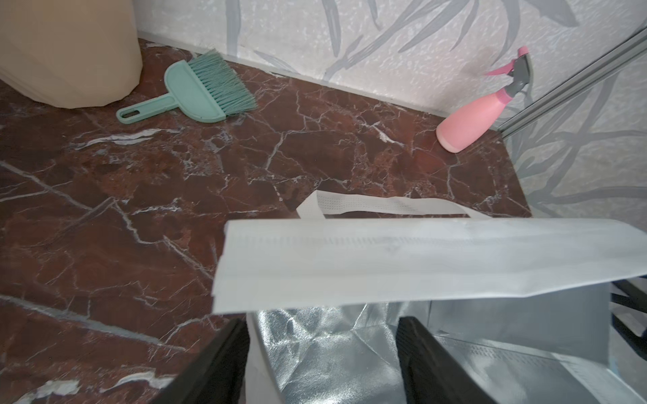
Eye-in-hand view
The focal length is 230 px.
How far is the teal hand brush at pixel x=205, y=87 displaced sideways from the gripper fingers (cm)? Left: 19.8 cm
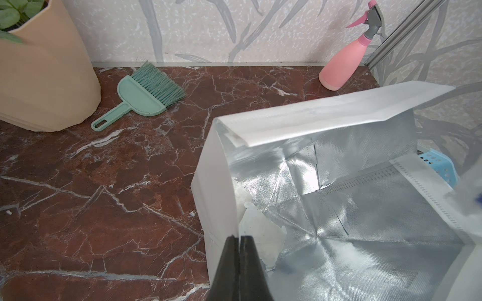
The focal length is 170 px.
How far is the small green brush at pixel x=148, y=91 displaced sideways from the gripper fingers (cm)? Left: 21.4 cm
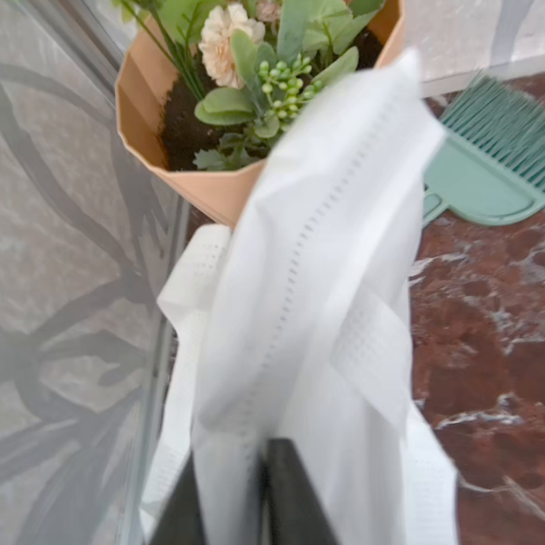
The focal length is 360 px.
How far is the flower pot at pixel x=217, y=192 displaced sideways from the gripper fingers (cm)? Left: 1.5 cm
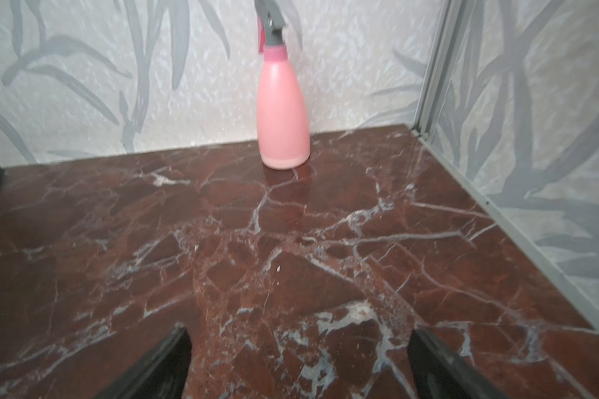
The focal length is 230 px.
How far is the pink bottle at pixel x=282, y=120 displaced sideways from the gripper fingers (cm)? Left: 2.6 cm
